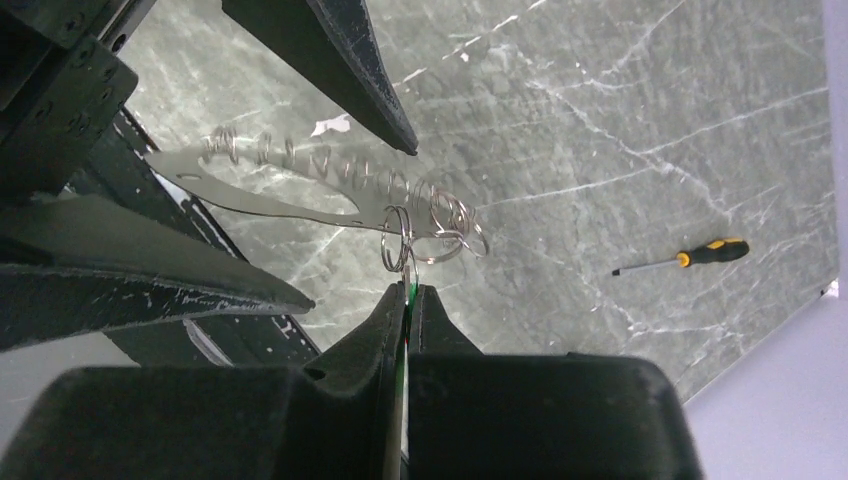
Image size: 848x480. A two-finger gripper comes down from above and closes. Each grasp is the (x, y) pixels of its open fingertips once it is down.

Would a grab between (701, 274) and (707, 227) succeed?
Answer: Yes

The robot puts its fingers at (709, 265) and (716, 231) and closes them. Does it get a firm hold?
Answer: Yes

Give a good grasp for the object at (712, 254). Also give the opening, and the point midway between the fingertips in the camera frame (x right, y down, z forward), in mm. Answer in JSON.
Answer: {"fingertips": [[704, 267], [705, 236]], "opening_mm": 44, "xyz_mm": [353, 18, 556]}

